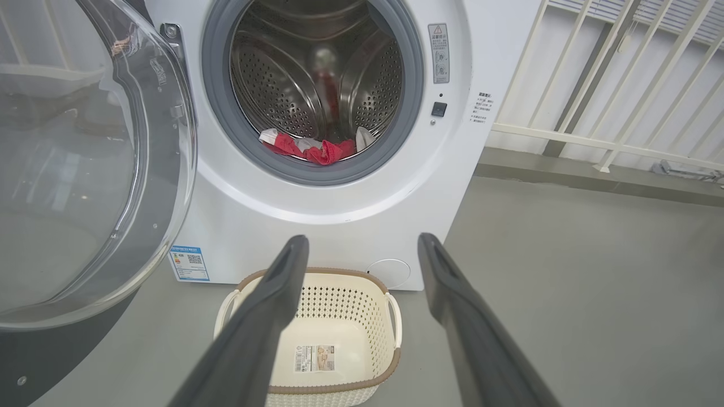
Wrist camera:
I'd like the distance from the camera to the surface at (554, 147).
170.2 cm
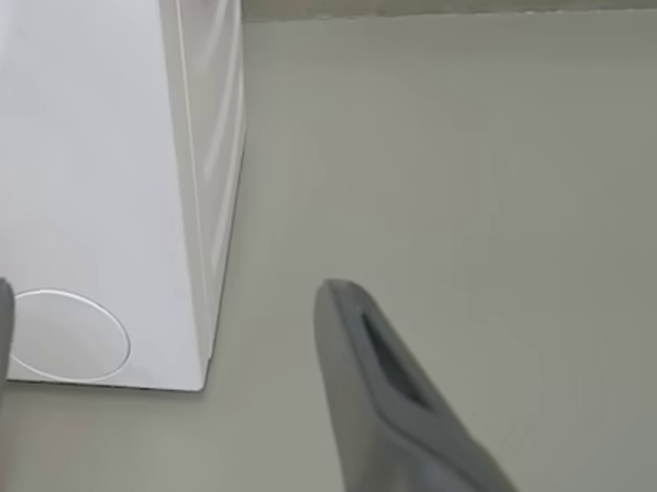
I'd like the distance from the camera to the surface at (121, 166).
48.7 cm
